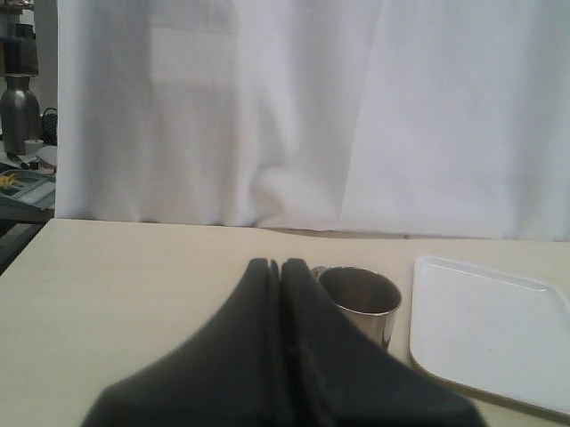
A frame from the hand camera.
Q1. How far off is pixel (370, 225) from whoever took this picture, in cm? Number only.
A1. 71.7

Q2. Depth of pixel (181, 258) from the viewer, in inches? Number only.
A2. 23.6

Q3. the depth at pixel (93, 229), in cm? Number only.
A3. 65.4

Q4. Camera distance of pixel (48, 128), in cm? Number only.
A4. 101.5

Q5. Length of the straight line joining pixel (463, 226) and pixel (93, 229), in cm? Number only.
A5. 59.5

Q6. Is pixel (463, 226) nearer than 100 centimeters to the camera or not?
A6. yep

